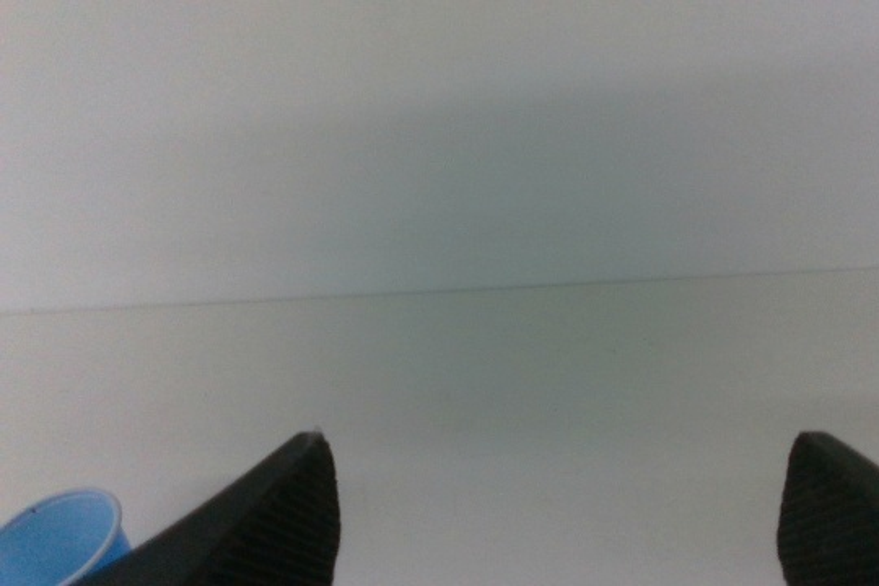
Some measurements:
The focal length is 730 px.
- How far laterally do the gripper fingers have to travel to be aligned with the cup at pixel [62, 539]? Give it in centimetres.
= left by 25.1
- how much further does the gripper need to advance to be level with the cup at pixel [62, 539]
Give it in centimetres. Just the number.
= 22.3
